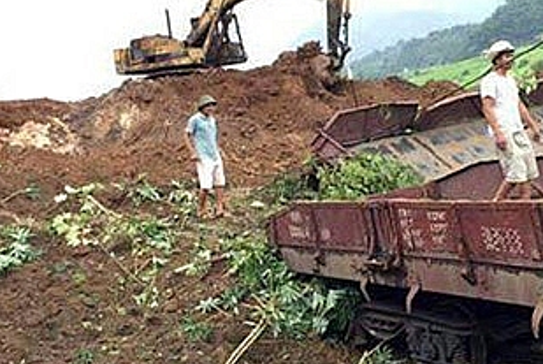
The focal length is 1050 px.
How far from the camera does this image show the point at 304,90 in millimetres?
20802

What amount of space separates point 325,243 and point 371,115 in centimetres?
348

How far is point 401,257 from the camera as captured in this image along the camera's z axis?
8563 millimetres

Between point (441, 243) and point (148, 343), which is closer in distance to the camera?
point (441, 243)

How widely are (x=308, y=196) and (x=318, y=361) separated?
3197mm

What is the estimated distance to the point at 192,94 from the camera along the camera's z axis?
2033 cm

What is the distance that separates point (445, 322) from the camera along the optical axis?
28.3 feet

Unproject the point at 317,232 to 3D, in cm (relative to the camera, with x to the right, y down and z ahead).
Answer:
(43, 48, 985)

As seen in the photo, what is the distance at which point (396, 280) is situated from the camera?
871 centimetres

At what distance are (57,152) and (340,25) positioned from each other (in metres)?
5.83

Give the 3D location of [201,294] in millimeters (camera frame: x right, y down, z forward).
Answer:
(-746, 1200, 11311)

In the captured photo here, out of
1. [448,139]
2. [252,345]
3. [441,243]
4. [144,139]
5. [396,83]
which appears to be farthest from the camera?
[396,83]

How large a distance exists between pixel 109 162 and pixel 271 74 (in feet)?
17.6

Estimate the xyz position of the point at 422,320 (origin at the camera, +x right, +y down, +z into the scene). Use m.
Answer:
(1.29, 1.18, 8.90)

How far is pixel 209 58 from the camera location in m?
21.7

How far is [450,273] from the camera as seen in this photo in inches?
315

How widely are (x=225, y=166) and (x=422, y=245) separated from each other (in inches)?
342

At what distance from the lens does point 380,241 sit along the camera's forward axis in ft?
28.9

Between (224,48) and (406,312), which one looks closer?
(406,312)

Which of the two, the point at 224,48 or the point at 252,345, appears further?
the point at 224,48

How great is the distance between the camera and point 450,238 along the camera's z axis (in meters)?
7.89

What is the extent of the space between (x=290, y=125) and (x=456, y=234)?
11770 mm

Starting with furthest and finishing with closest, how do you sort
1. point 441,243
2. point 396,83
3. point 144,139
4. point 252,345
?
point 396,83 → point 144,139 → point 252,345 → point 441,243
